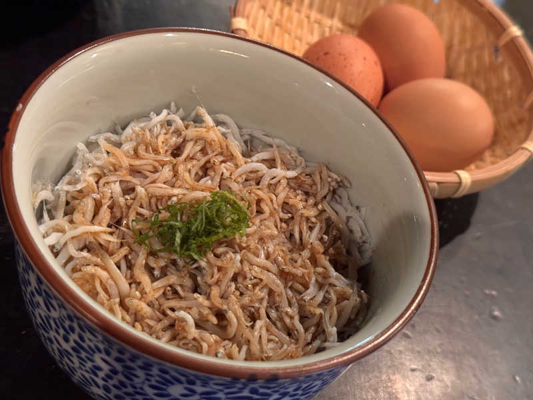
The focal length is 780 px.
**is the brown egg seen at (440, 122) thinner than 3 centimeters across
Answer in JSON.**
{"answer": false}

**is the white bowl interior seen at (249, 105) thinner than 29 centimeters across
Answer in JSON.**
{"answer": true}

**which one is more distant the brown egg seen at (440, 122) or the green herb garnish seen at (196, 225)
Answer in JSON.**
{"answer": "brown egg"}

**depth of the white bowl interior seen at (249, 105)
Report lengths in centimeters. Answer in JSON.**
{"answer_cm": 28.0}

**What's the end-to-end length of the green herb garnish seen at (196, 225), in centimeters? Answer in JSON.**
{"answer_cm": 3.6}

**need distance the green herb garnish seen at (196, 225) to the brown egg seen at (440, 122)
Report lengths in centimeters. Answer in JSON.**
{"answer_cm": 12.8}

